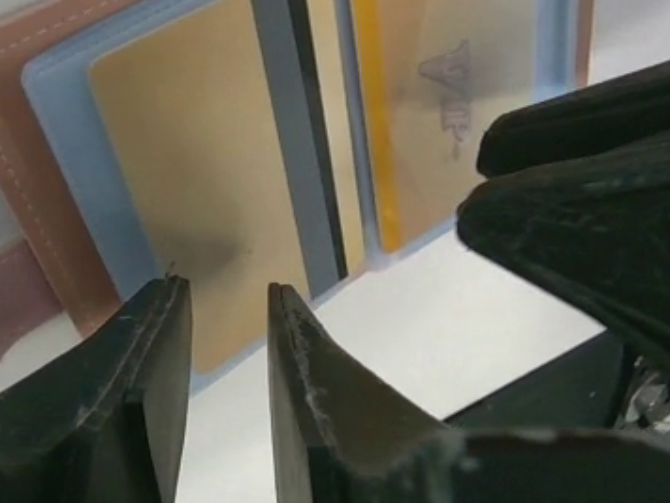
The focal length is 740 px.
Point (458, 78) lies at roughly 0.181 m from the camera.
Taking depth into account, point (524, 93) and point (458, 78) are 0.028 m apart.
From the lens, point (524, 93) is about 0.201 m away.
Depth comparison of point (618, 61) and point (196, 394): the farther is point (618, 61).
